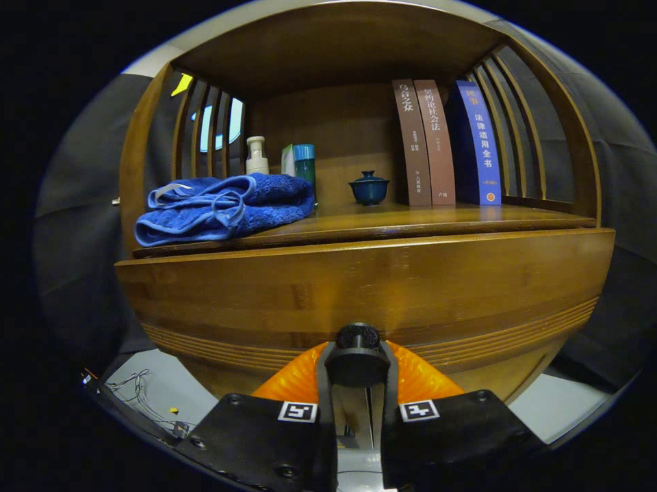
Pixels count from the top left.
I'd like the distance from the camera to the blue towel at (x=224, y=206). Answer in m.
roughly 0.173 m

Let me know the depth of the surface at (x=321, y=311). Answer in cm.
roughly 13.5 cm

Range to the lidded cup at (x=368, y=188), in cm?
roughly 36.4 cm

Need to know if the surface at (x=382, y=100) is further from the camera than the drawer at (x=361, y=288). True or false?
true

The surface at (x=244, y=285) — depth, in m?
roughly 0.140 m

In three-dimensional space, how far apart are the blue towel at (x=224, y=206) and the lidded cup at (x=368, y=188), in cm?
roughly 25.6 cm

